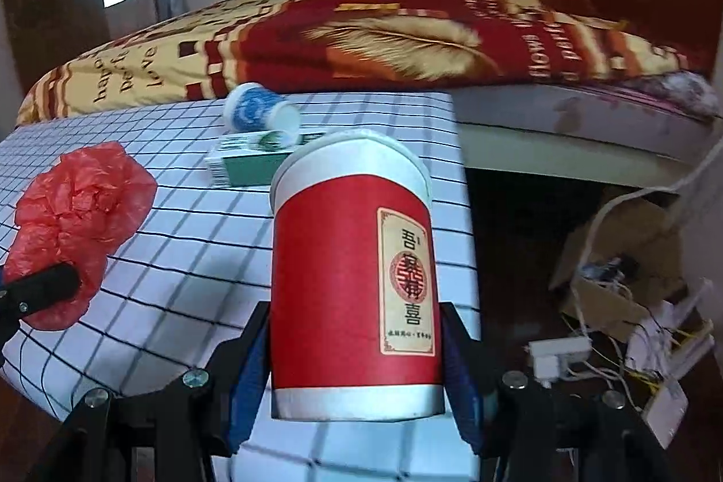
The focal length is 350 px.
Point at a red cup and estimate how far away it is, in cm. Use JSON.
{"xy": [356, 345], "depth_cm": 8.1}
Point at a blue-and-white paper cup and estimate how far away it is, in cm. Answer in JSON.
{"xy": [251, 107], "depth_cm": 40.5}
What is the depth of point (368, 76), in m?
0.549
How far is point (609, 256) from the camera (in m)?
0.768
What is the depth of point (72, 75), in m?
0.662
